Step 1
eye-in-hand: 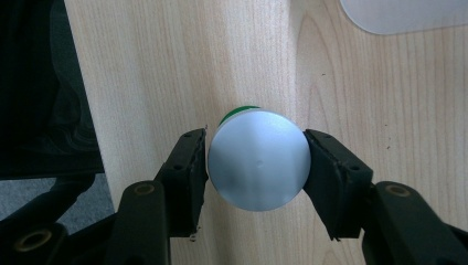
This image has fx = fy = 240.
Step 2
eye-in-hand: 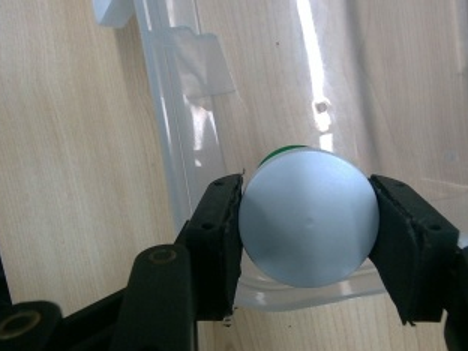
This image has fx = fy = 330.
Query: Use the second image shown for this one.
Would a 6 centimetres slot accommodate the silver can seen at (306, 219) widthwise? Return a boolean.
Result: True
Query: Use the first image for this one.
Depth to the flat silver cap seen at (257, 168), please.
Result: 8.8 centimetres
